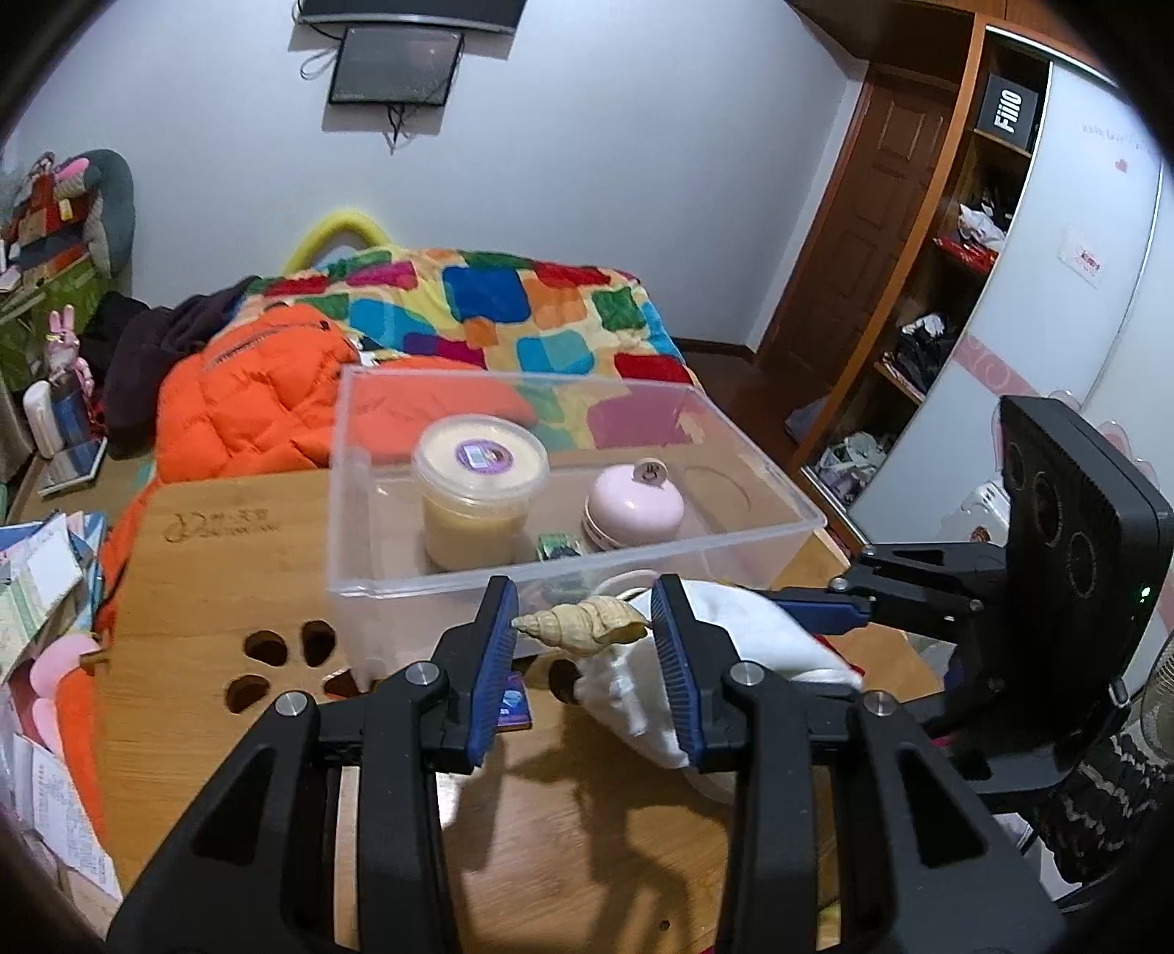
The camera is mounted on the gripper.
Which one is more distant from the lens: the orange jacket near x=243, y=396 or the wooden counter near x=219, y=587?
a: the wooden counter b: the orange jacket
b
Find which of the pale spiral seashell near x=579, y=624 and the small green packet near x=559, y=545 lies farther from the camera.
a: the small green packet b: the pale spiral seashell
a
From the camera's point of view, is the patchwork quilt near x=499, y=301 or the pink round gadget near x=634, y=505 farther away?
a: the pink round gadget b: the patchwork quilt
b
